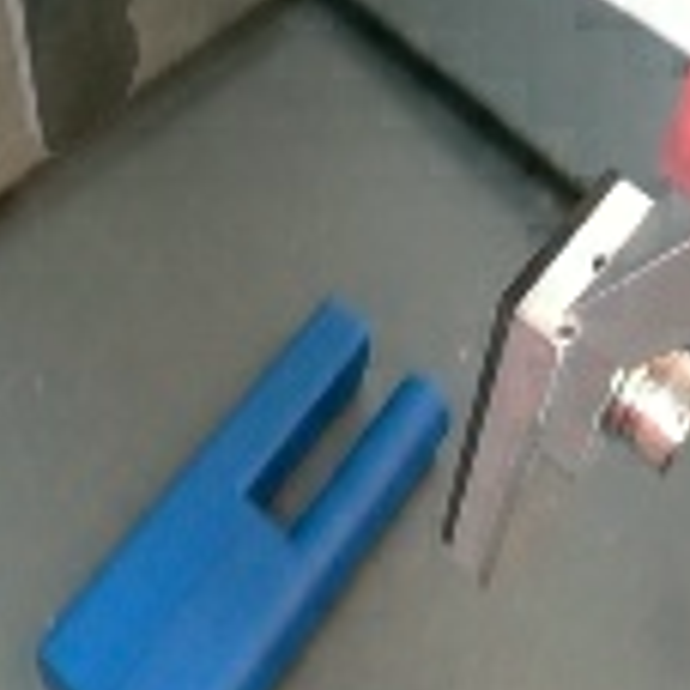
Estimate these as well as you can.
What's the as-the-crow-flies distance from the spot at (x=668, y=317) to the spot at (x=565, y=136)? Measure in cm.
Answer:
19.4 centimetres
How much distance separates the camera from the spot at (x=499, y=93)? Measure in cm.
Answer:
29.3 centimetres
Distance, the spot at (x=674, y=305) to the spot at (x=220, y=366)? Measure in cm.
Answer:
16.2 centimetres
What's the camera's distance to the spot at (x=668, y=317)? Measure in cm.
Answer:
9.9 centimetres
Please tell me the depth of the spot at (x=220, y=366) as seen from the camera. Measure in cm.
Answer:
24.6 centimetres
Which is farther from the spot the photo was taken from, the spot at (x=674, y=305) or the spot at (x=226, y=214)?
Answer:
The spot at (x=226, y=214)
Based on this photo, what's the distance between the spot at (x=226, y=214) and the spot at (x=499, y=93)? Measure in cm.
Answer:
8.6 centimetres
